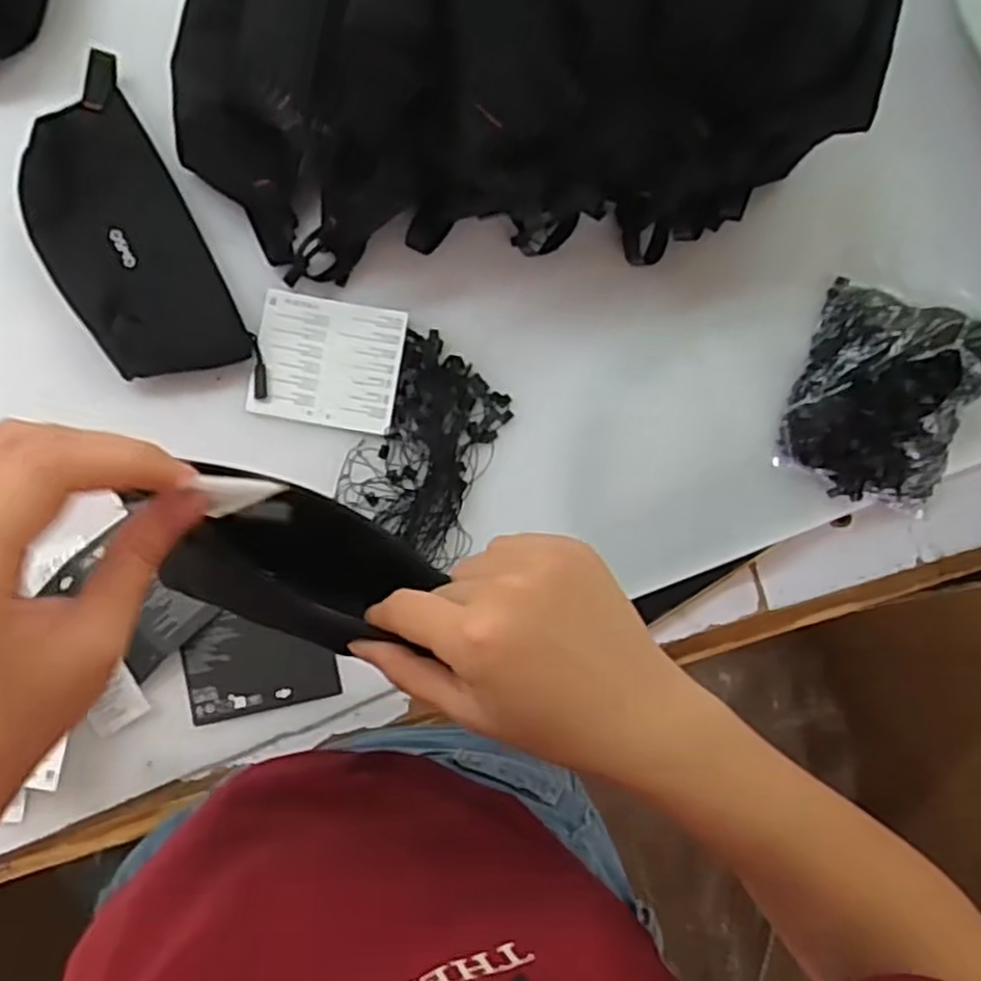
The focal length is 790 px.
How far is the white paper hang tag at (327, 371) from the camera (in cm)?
55.1
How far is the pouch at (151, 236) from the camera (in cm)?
52.2
